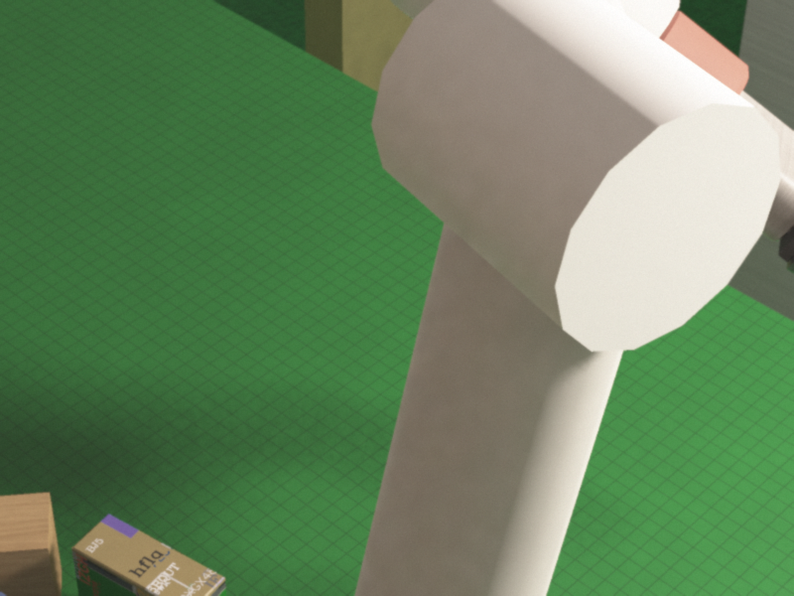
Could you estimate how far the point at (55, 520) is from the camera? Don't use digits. One hundred eleven centimetres.
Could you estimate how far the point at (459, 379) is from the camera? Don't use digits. Sixty-nine centimetres.
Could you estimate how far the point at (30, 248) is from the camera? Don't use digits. One hundred thirty centimetres.
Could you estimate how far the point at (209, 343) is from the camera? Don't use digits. One hundred twenty-three centimetres.
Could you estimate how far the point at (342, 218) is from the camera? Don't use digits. One hundred thirty-two centimetres.
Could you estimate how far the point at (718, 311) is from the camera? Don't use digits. One hundred twenty-six centimetres.
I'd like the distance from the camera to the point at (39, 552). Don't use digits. One hundred one centimetres.
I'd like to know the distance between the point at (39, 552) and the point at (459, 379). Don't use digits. Forty centimetres.
